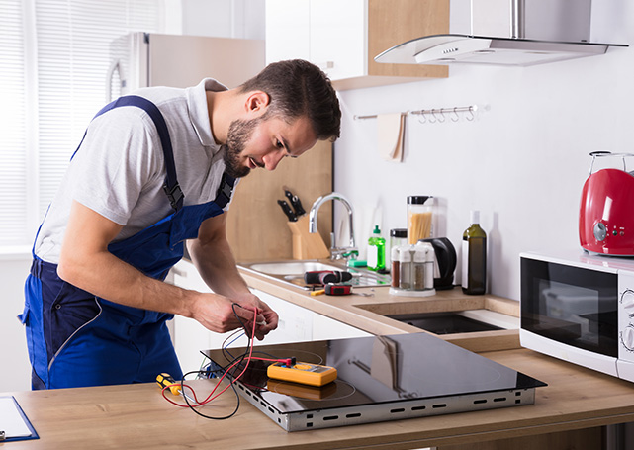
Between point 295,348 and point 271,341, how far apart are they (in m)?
1.16

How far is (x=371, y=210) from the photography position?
3227 mm

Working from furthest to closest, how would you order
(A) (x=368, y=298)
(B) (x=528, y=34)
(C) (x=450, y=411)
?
(A) (x=368, y=298) > (B) (x=528, y=34) > (C) (x=450, y=411)

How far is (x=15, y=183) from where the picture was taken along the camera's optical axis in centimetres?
413

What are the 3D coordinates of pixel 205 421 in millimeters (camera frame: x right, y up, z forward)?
(-179, -315, 1180)

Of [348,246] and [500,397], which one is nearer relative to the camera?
[500,397]

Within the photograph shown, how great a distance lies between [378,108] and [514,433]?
6.97 ft

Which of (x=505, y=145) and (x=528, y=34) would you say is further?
(x=505, y=145)

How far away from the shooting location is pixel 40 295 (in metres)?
1.70

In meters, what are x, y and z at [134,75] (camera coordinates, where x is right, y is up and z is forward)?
(-0.87, 0.71, 3.52)

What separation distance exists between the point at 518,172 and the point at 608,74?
0.46 m

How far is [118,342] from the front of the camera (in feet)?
5.59

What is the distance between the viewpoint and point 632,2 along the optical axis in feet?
6.17

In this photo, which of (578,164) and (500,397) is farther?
(578,164)

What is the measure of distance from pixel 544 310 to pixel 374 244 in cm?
134

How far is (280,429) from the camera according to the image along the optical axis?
115cm

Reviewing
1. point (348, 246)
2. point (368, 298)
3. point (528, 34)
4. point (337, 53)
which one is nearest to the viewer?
point (528, 34)

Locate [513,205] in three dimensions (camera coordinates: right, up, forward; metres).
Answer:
(0.63, 0.06, 2.37)

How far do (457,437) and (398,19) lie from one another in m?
1.82

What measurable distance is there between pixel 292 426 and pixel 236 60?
2.78 meters

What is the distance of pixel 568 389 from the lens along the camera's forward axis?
4.70 feet

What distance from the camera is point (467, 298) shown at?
2.39m

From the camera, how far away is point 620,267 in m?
1.48
